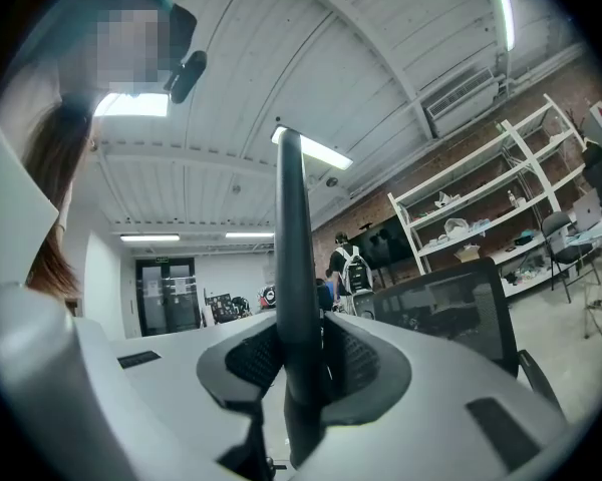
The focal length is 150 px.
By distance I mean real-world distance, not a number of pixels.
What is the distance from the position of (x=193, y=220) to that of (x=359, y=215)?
12.477 feet

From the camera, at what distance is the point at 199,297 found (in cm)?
413.4

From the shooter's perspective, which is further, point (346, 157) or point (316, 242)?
point (316, 242)

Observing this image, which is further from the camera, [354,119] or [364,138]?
[364,138]

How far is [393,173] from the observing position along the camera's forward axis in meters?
2.569

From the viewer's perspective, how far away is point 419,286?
49.0 cm

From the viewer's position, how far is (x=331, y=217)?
3.861 meters

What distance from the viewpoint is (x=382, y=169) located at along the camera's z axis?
9.565ft

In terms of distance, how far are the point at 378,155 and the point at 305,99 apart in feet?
6.069

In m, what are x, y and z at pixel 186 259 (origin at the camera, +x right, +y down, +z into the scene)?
(-3.824, 0.623, 4.376)

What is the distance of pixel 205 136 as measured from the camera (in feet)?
4.820

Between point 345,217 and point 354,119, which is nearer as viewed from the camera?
point 354,119

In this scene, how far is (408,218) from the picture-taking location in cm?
229.8

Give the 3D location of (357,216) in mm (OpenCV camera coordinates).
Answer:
(1294, -538, 3321)

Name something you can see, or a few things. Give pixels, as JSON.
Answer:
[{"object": "black nozzle", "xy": [289, 249]}]

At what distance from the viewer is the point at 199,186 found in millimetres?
2219

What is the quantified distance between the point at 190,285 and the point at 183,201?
123.82 inches

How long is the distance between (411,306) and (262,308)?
94.20 inches
